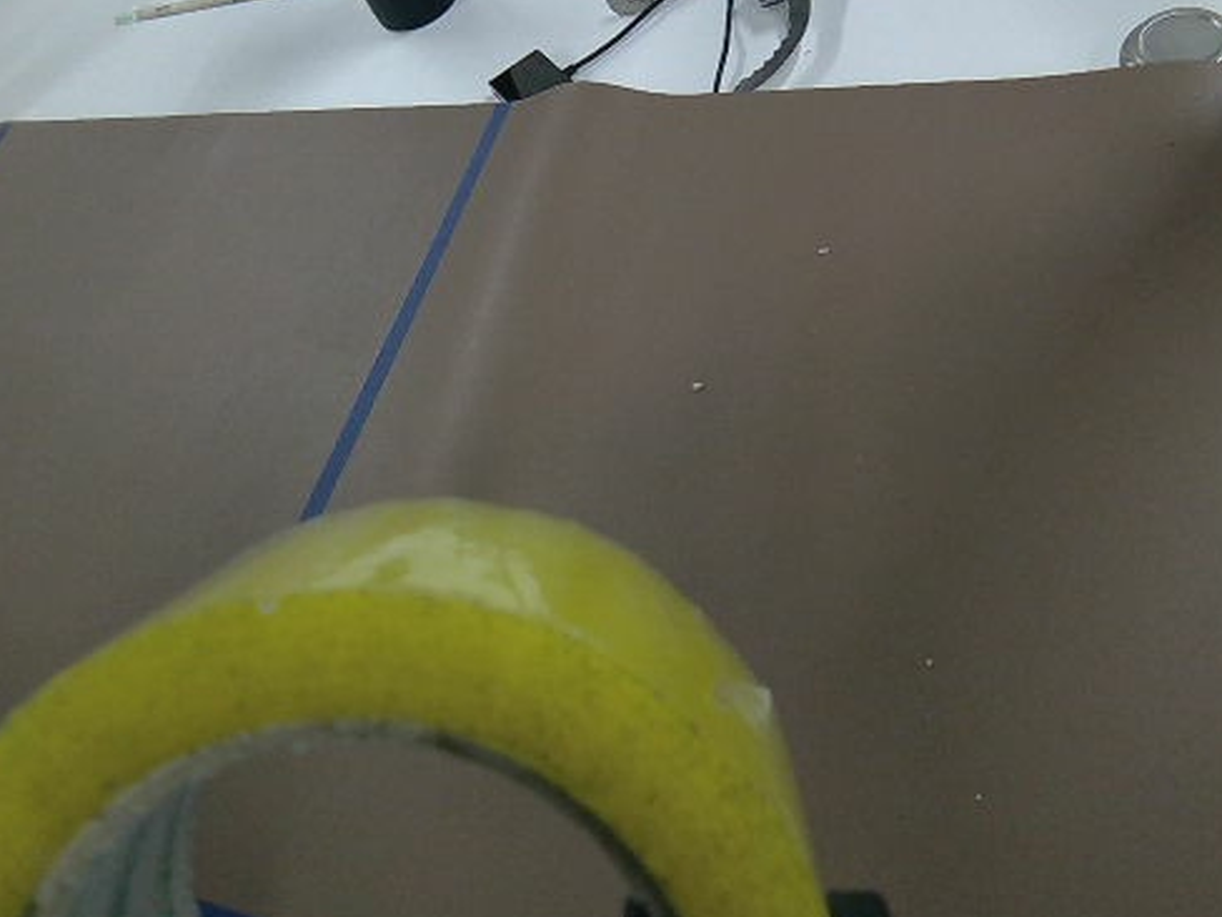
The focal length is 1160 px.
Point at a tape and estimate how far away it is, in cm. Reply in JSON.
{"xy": [507, 635], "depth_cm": 11.1}
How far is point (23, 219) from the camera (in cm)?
72.0
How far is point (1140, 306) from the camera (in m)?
0.43
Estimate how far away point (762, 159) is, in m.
0.54
